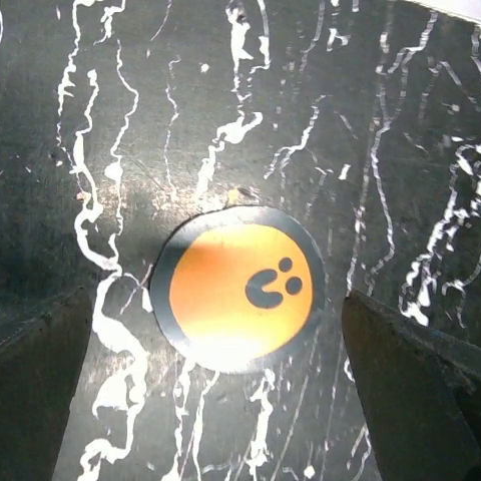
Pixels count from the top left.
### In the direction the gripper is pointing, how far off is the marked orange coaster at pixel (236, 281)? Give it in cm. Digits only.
3.7

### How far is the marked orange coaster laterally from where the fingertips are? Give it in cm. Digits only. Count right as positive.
1.0

